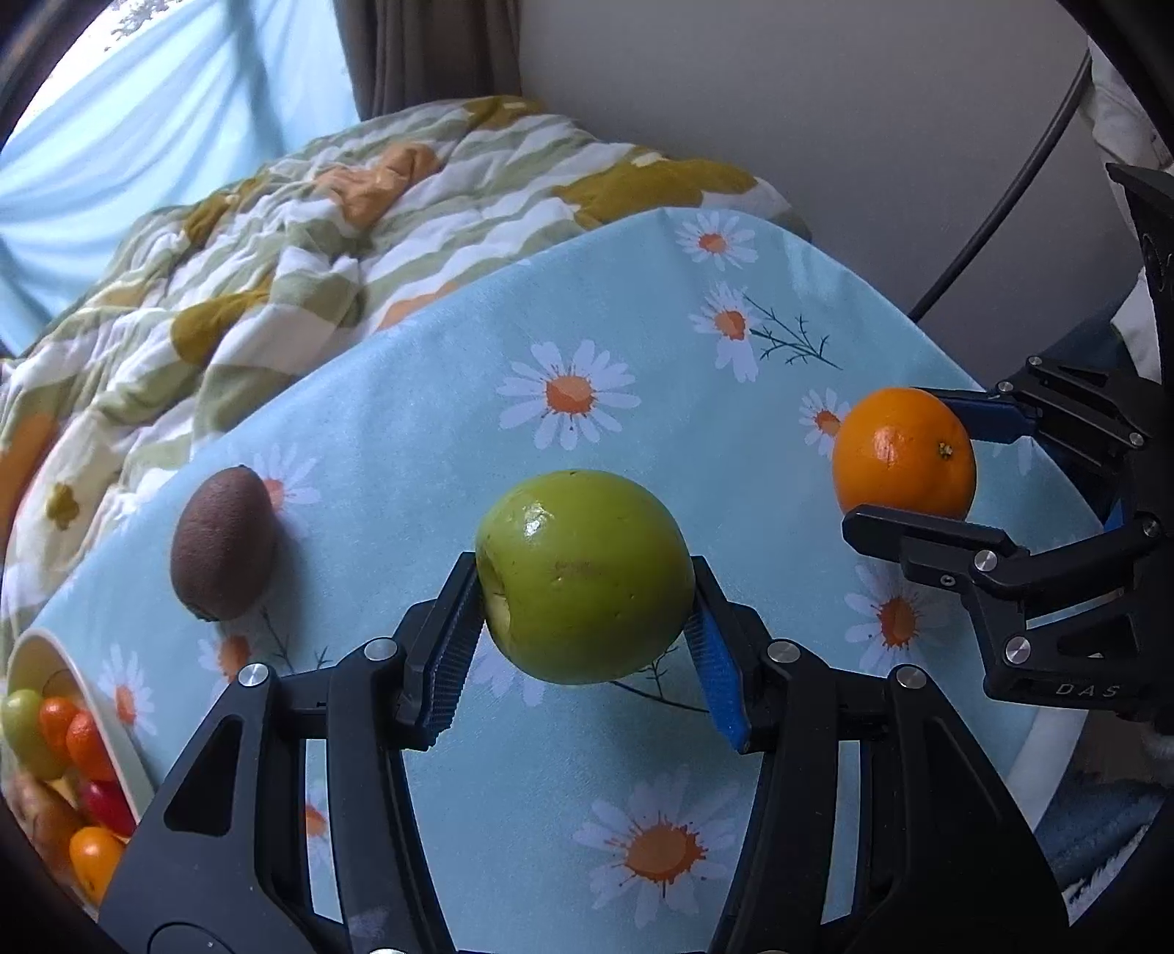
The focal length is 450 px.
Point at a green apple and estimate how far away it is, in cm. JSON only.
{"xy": [585, 568], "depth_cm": 8.4}
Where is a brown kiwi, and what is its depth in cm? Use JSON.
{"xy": [226, 531], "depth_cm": 13.0}
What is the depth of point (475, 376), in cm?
20.6
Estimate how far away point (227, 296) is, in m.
0.436
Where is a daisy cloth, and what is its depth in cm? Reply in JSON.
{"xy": [690, 352], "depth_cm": 21.9}
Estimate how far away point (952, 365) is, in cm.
17.0
